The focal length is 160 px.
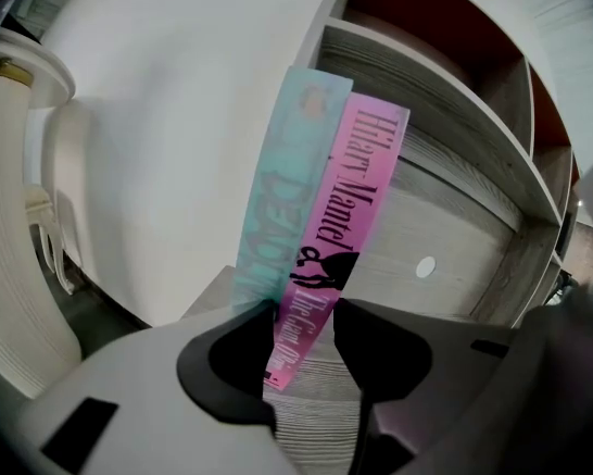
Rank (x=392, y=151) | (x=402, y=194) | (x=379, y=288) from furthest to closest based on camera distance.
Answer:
1. (x=379, y=288)
2. (x=402, y=194)
3. (x=392, y=151)

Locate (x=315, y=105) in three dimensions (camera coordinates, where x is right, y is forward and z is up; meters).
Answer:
(0.009, 0.067, 0.066)

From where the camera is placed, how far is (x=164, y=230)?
11.25 inches

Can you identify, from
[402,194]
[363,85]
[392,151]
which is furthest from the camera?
[402,194]

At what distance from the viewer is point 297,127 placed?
7.2 centimetres

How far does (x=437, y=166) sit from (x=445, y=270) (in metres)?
0.224

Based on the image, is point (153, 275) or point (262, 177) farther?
point (153, 275)

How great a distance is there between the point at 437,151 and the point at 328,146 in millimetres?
262

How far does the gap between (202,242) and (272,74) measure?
31.9 cm

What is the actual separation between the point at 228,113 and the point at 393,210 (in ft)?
1.038

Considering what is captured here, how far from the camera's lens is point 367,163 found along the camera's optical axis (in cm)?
6.9

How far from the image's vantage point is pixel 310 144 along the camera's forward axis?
0.073m

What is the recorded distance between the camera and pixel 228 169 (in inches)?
9.59

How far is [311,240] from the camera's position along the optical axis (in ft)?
0.280

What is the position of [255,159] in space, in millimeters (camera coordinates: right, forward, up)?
(-65, 237, 122)

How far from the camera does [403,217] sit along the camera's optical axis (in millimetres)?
249

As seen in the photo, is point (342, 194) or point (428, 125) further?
point (428, 125)

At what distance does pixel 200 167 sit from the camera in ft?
0.800

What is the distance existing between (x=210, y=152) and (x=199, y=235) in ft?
0.491

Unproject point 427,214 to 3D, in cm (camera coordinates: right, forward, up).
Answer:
(23.4, 24.4, 3.7)

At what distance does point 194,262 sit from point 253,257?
276mm

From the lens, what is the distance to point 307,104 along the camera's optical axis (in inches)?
2.67
